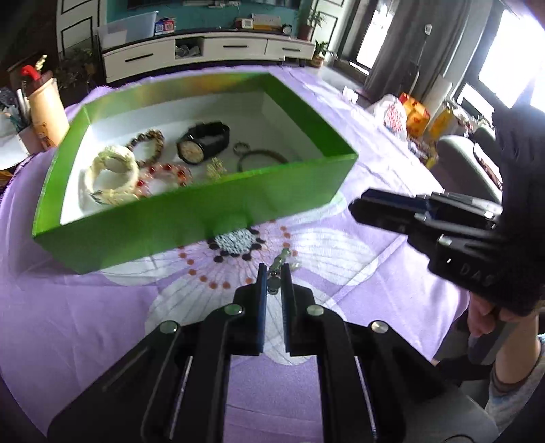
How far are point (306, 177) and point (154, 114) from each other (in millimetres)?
234

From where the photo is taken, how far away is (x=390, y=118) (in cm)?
91.2

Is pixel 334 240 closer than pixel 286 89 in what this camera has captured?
Yes

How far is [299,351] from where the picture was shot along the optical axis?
0.066 meters

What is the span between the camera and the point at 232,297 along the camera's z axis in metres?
0.156

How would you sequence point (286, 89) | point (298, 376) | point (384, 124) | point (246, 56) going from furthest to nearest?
point (246, 56) > point (384, 124) > point (286, 89) > point (298, 376)

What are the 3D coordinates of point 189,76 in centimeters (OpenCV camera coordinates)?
(-10.9, -18.4, 21.5)

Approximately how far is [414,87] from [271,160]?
2.104 meters

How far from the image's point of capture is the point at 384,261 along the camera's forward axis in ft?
0.660

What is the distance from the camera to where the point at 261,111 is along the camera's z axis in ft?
1.020

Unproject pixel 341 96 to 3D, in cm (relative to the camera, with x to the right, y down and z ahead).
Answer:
(17.6, -30.3, 44.9)

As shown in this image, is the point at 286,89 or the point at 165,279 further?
the point at 286,89

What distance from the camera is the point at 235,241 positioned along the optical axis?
0.182 metres

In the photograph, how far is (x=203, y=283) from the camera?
0.516ft

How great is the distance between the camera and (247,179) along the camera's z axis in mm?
134

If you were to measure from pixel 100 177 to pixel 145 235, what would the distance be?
0.133m

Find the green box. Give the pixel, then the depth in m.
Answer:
(191, 218), 0.141 m

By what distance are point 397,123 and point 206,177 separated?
44.43 inches

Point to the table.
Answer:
(85, 323)
